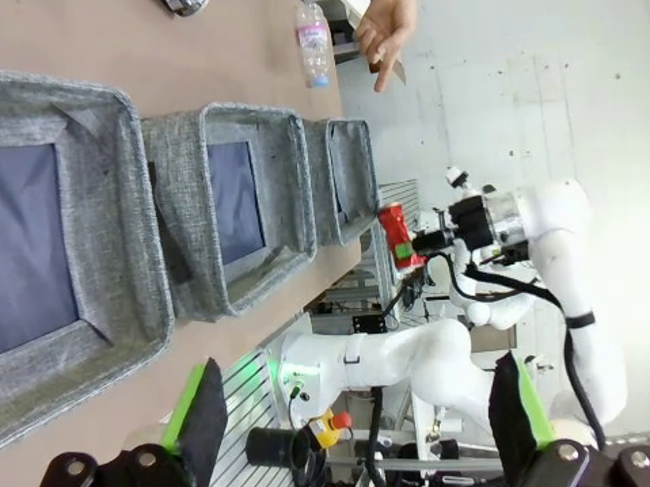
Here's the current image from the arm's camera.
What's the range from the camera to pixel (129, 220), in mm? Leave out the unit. 397
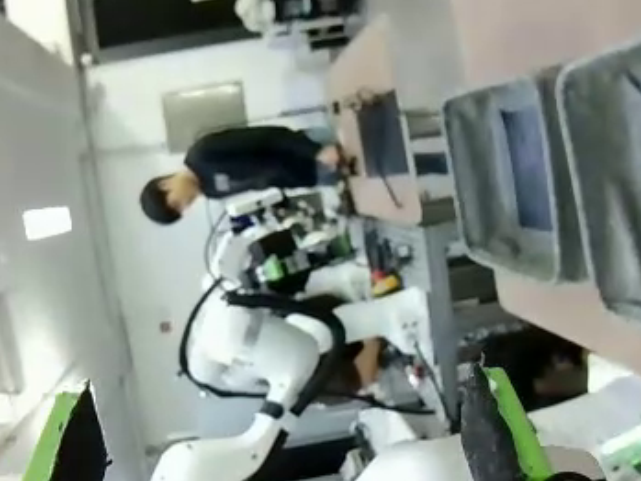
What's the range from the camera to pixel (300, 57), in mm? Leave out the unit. 6102
